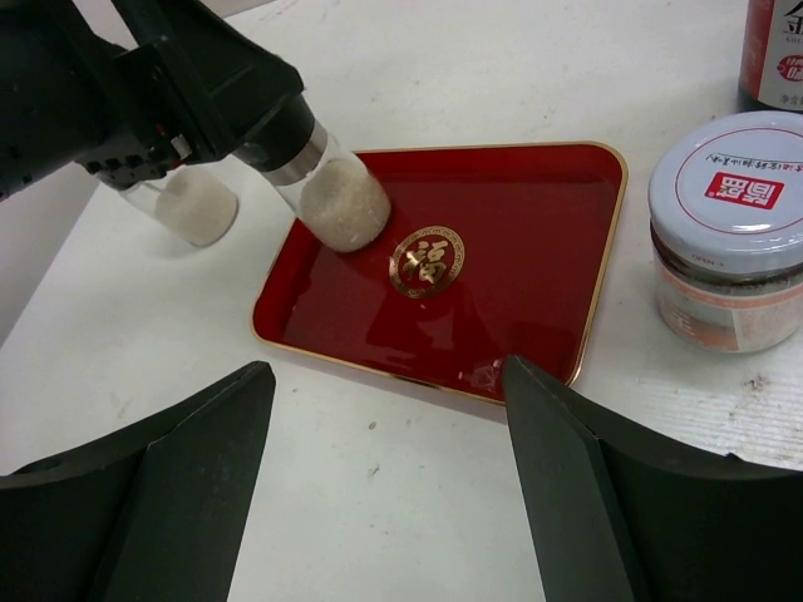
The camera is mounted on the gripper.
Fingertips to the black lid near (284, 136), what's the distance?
I estimate 18.4 cm.
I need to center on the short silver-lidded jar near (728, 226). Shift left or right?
For the short silver-lidded jar near (728, 226), it's right.
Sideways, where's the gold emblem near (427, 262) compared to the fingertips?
I'd say 2.2 cm right.
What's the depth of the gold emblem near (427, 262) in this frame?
Estimated at 33.3 cm.
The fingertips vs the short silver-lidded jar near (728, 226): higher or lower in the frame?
The fingertips are lower in the frame.
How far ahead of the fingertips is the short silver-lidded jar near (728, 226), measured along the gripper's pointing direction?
It's 4.2 cm.
